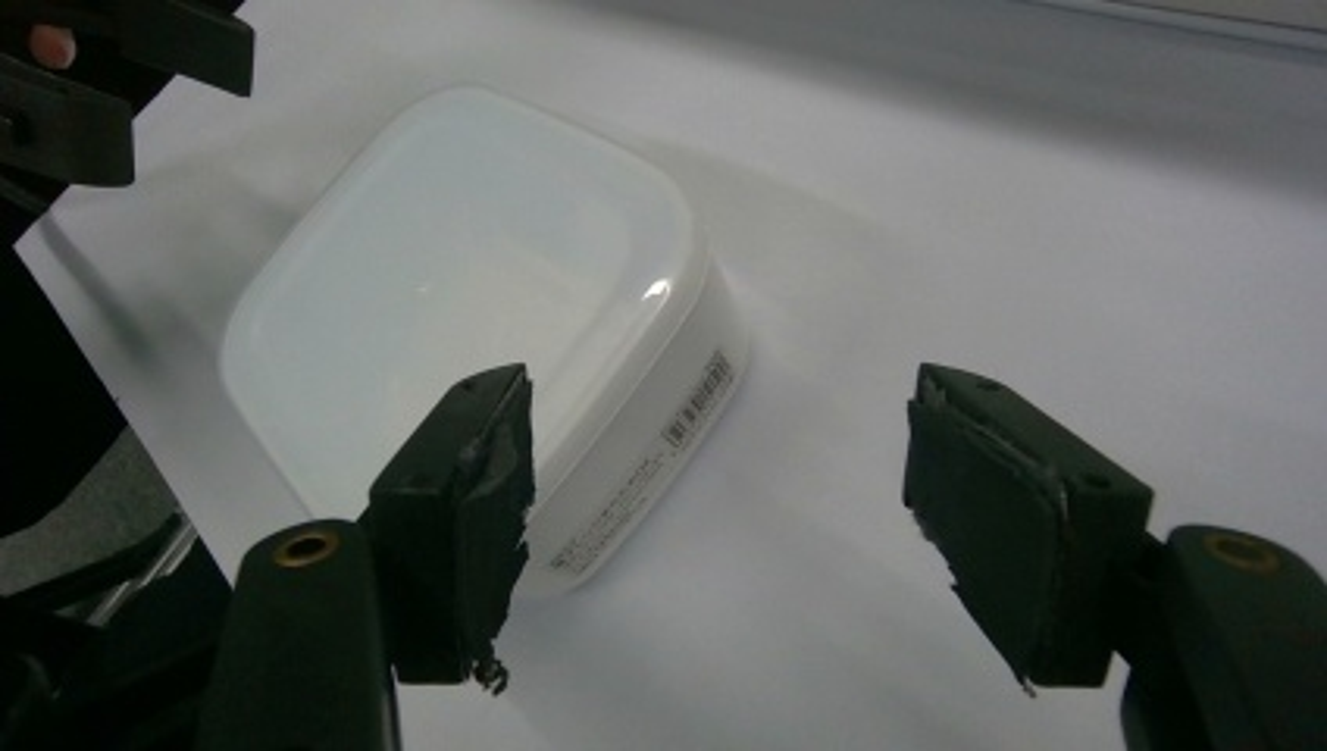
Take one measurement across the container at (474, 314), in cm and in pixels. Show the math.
Real span ~ 13.1 cm
Edges: (319, 203), (665, 492)
Span in the image = sqrt((665 - 319)**2 + (492 - 203)**2) = 451 px
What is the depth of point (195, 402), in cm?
28.8
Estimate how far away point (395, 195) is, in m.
0.190
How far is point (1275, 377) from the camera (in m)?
0.151
